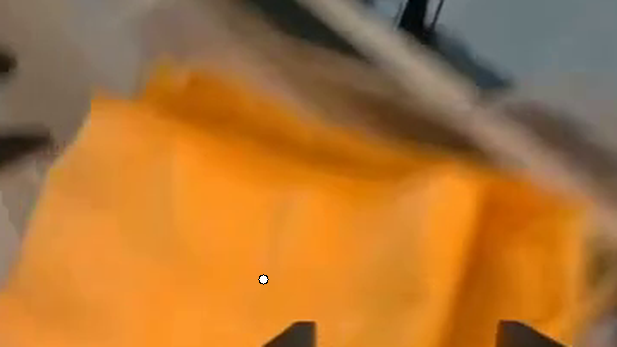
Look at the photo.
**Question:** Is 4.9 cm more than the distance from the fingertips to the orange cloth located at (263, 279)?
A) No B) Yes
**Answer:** A) No

